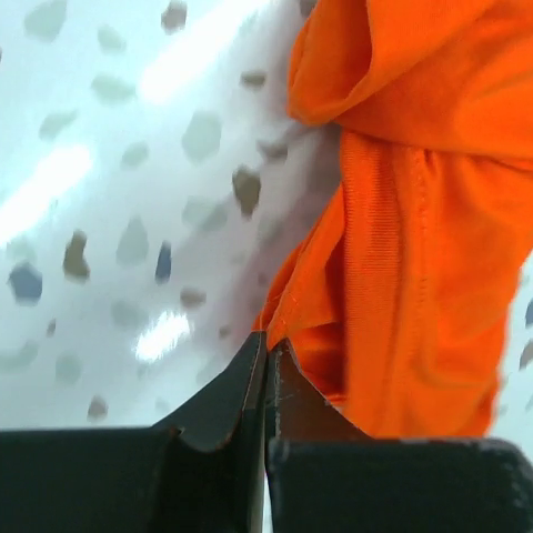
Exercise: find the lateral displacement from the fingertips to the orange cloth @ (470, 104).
Probably 73 mm right.

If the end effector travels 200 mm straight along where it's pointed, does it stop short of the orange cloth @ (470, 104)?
Nope

